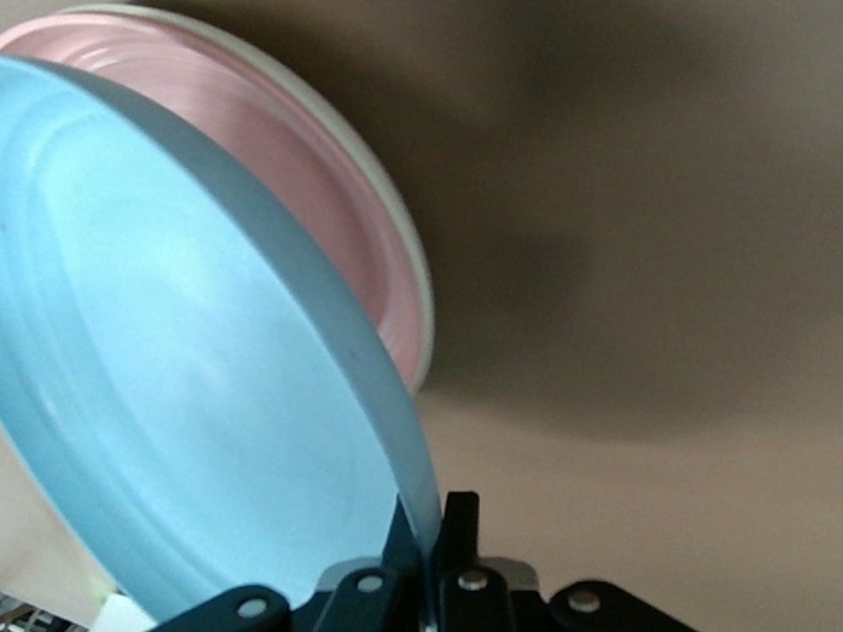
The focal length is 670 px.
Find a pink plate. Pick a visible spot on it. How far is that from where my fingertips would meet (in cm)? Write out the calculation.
Where the fingertips would meet: pixel (439, 523), depth ≈ 16.4 cm
Pink plate: pixel (173, 59), depth ≈ 20.7 cm
Forward = object depth − fingertip depth = 20.7 − 16.4 = 4.3 cm
Right of the fingertips ≈ -8.5 cm
Down from the fingertips ≈ -12.8 cm
Distance = √(forward² + right² + down²) = √(4.3² + (-8.5)² + (-12.8)²) = 16.0 cm
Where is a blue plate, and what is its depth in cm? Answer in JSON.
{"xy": [177, 362], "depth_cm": 19.5}
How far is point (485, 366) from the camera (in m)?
0.286
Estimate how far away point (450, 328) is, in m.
0.278
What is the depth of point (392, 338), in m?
0.244
